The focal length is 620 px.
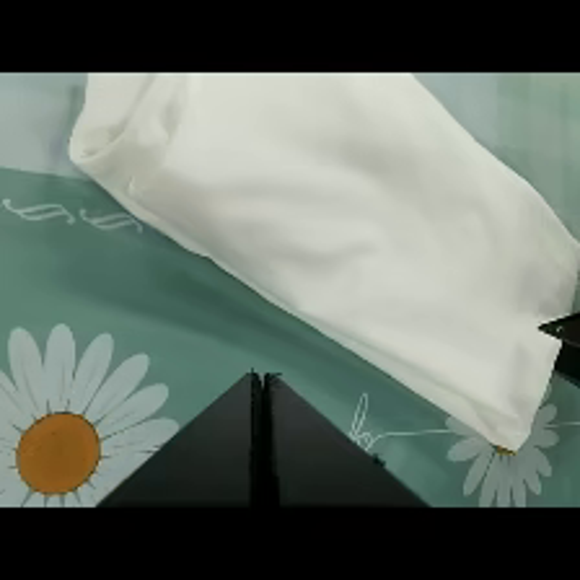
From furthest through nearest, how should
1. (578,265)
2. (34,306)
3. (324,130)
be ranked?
(578,265)
(324,130)
(34,306)

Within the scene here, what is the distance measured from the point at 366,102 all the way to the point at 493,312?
0.18 metres

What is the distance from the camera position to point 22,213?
11.43 inches

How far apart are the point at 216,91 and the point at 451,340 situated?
22.5 centimetres

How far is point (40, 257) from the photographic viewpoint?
293mm

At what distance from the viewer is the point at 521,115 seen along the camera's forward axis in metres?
0.49

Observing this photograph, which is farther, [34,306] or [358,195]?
[358,195]

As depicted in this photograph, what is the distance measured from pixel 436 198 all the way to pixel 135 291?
0.23 m

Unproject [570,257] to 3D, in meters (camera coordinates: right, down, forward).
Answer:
(0.243, -0.034, 0.504)

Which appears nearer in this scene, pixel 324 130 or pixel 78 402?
pixel 78 402

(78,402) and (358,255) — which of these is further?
(358,255)

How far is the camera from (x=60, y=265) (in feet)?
0.98

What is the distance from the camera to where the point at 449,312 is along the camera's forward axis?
16.88 inches

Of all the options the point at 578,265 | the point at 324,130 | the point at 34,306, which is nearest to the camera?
the point at 34,306

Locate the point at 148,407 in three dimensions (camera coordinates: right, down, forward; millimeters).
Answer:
(-61, 54, 314)

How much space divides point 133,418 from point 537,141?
38.7 cm

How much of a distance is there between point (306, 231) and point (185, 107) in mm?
100

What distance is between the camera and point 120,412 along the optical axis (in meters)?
0.31

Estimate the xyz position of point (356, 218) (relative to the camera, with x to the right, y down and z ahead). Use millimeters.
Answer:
(54, -52, 396)

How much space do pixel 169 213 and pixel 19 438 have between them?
0.437 ft

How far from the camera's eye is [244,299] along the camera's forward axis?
0.35m

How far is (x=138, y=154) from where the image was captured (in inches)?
12.70

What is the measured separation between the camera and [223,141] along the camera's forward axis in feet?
1.15
